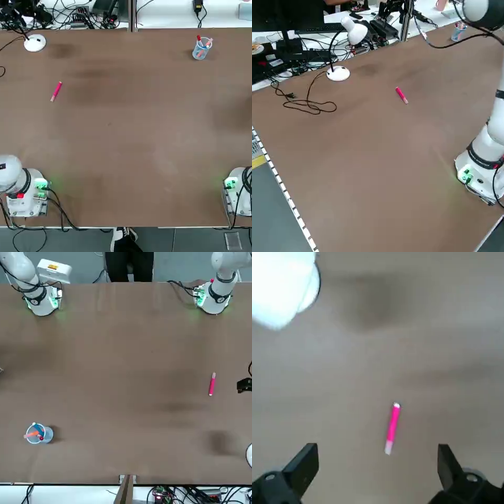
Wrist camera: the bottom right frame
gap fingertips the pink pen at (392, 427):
34.9 centimetres
